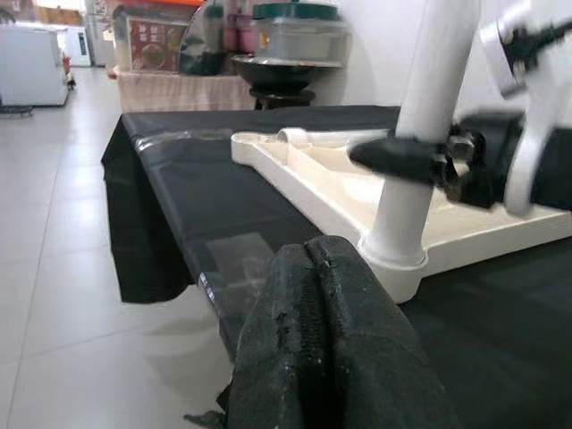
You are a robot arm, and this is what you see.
Prompt: From where this photo was taken, how far away is point (171, 207)? A rough figure will do.
Response: 16 inches

Prompt: In this image, is point (334, 271) over 2 inches away from the camera?
Response: yes

Prompt: which one is more distant point (107, 190) or point (507, 366)
Response: point (107, 190)

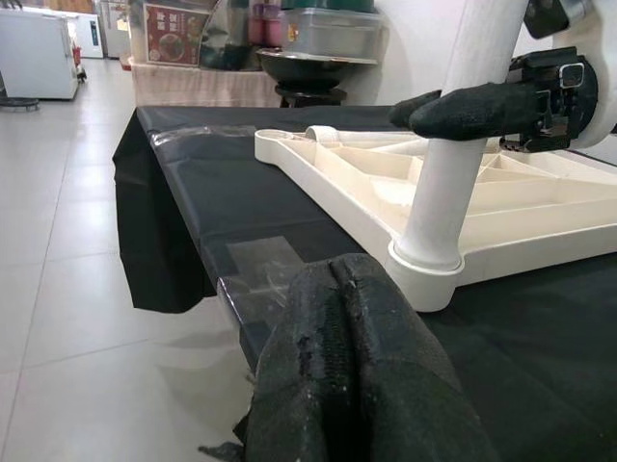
Prompt: From where this photo was taken, how far away is point (464, 60)? A rough figure will do.
Response: 9 inches

Prompt: In this image, is point (337, 251) over 20 inches away from the camera?
Response: no

Prompt: which one is more distant point (521, 179) or point (204, 82)
Response: point (204, 82)

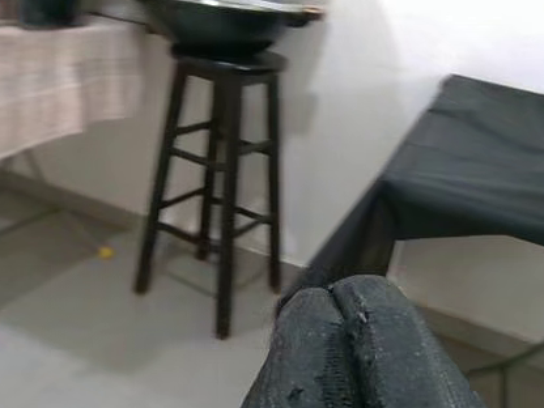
Prompt: From where this photo was taken, how far away is point (181, 92)? A rough figure will do.
Response: 47 inches

Prompt: In this image, is point (361, 216) over 40 inches away from the camera?
Response: no

Prompt: which one is more distant point (474, 173) or point (59, 56)
Response: point (59, 56)

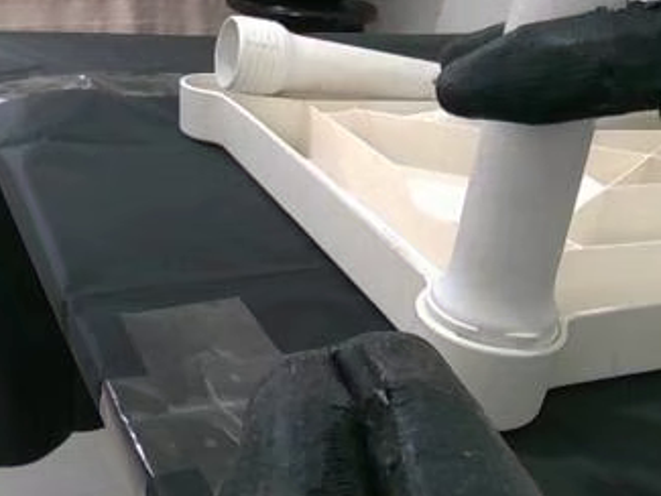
Prompt: From where this photo was taken, how far away is point (645, 421)? A rough figure will do.
Response: 13 inches

Prompt: In this image, is point (112, 301) over 30 inches away from the camera?
Response: no

Prompt: which one is more distant point (611, 421) or point (495, 43)
Response: point (611, 421)

